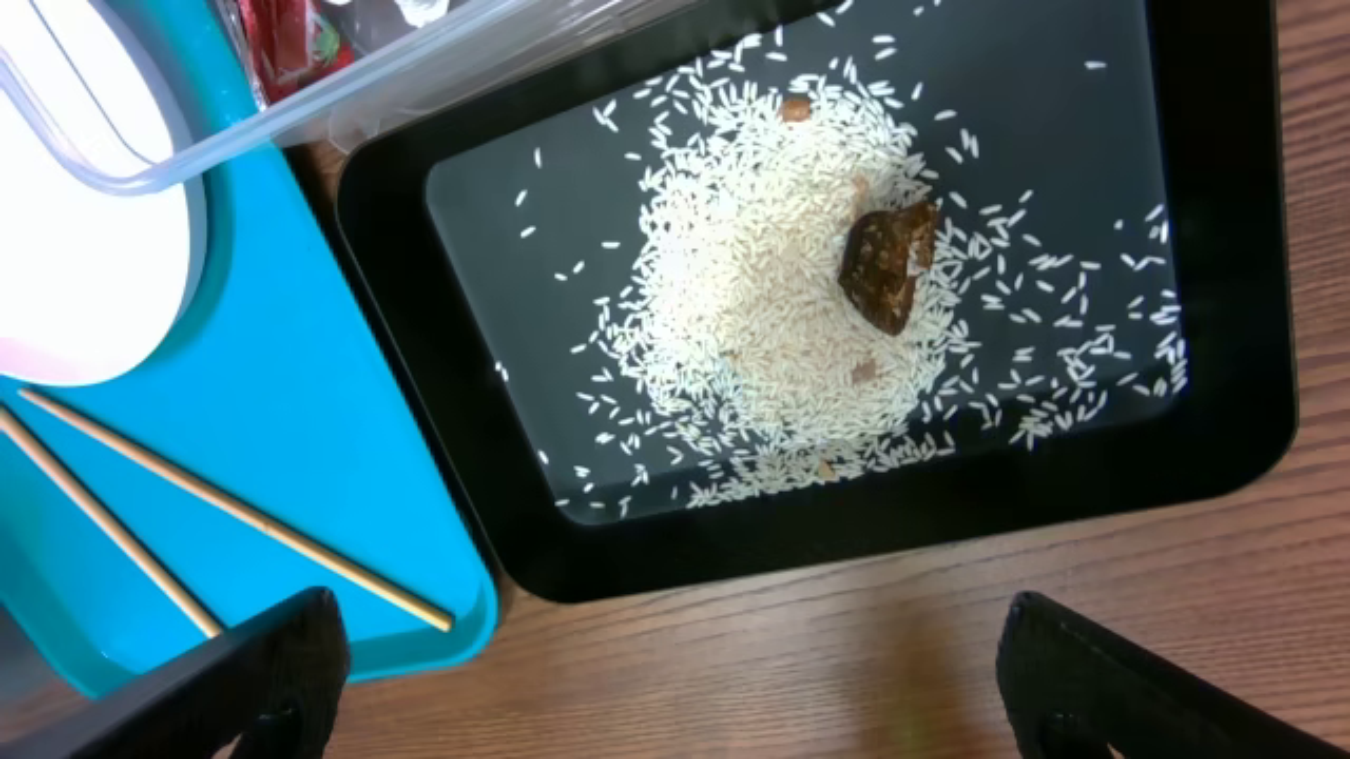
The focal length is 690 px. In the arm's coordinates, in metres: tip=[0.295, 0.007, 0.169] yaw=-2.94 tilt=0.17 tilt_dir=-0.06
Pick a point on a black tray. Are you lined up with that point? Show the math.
Black tray: at (1188, 452)
Going straight down, the gripper lands at: (749, 298)
Gap right in the image ~ 0.155 m
Gap up in the image ~ -0.043 m
Image right, in the arm's axes = (cos(yaw), sin(yaw)) = (cos(-2.94), sin(-2.94)) = (-0.980, -0.200)
Image up, in the arm's axes = (-sin(yaw), cos(yaw)) = (0.200, -0.980)
Move = gap right * image right + gap up * image up = 0.155 * (-0.980, -0.200) + (-0.043) * (0.200, -0.980) = (-0.161, 0.011) m
Target = tip + move = (0.295, 0.007) + (-0.161, 0.011) = (0.134, 0.018) m
Length of the move = sqrt((-0.161)**2 + 0.011**2) = 0.161 m
Lined up (within 0.02 m)? 0.161 >= 0.02, so no
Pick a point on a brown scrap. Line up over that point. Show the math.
Brown scrap: at (893, 235)
Going straight down, the gripper lands at: (749, 298)
Gap right in the image ~ 0.046 m
Gap up in the image ~ 0.028 m
Image right, in the arm's axes = (cos(yaw), sin(yaw)) = (cos(-2.94), sin(-2.94)) = (-0.980, -0.200)
Image up, in the arm's axes = (-sin(yaw), cos(yaw)) = (0.200, -0.980)
Move = gap right * image right + gap up * image up = 0.046 * (-0.980, -0.200) + 0.028 * (0.200, -0.980) = (-0.039, -0.037) m
Target = tip + move = (0.295, 0.007) + (-0.039, -0.037) = (0.256, -0.030) m
Length of the move = sqrt((-0.039)**2 + (-0.037)**2) = 0.054 m
Already lined up (within 0.02 m)? 0.054 >= 0.02, so no
